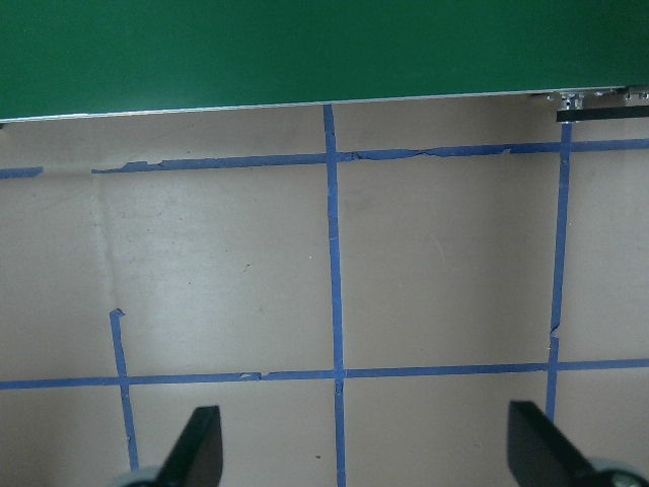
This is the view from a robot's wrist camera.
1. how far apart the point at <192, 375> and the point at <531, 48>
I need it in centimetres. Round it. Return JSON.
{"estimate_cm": 47}
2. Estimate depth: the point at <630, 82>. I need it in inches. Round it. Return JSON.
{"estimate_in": 15}
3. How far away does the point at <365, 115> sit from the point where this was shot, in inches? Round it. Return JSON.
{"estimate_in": 19}
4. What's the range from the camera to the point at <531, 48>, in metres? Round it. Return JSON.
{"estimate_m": 0.39}
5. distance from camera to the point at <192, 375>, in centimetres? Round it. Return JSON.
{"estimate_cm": 53}
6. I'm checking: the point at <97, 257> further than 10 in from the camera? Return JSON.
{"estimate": true}
